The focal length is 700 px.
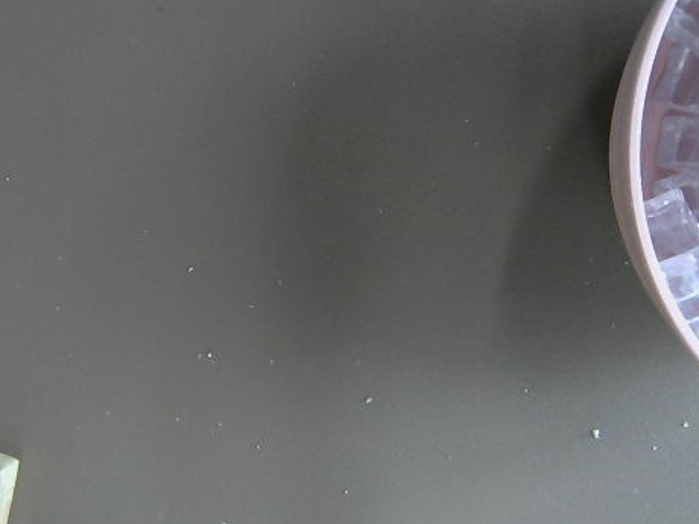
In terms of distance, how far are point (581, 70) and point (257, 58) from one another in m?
0.137

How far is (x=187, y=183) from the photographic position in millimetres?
307

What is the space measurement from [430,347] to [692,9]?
165 mm

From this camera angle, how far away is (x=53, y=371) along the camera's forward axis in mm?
319

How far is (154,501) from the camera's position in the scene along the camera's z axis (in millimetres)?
326

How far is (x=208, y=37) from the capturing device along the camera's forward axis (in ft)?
0.981

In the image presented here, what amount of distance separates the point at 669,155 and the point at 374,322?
137 mm

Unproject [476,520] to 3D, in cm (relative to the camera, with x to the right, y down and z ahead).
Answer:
(5.6, 11.5, 32.4)

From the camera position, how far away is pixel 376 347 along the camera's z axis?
1.033ft

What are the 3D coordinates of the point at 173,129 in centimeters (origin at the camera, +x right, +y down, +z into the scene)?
(-7.8, -5.8, 30.4)

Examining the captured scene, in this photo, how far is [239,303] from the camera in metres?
0.314

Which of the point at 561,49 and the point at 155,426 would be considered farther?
the point at 155,426

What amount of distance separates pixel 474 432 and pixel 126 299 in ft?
0.546

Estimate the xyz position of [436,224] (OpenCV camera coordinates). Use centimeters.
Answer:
(3.8, -1.7, 30.7)

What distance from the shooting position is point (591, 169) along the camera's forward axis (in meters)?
0.303

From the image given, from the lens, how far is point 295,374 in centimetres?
31.7

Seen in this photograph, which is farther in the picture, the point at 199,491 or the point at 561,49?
the point at 199,491

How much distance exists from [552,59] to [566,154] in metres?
0.040

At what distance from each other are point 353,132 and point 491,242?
0.076 meters

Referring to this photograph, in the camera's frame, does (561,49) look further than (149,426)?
No

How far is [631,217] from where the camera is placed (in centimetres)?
21.5
